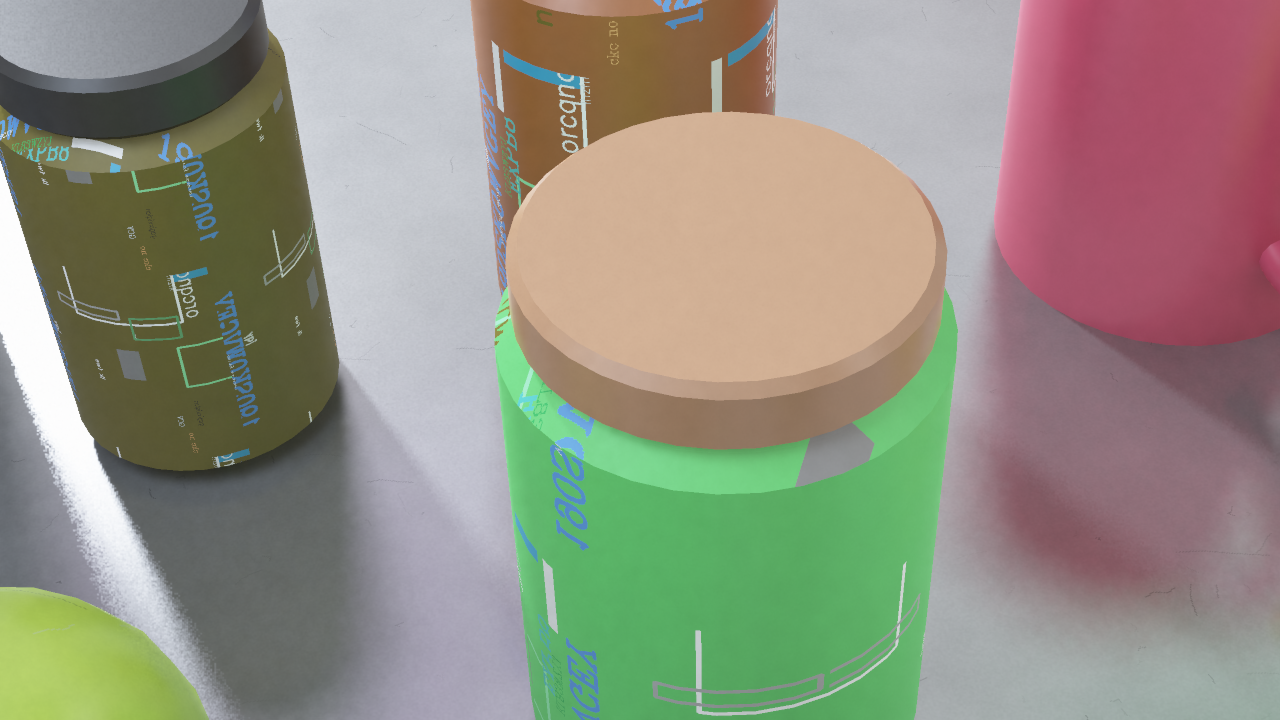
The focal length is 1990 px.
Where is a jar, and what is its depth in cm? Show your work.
Location: (168, 223)
Endpoints: (28, 248), (309, 197)
Size in the image = sqrt((309 - 28)^2 + (248 - 197)^2) = 286 px
Real size: about 6.2 cm
Depth = focal length * real size / size in the image = 1990 * 6.2 / 286 = 43.1 cm
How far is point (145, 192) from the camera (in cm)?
40.9
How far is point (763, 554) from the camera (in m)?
0.329
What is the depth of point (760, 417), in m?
0.312
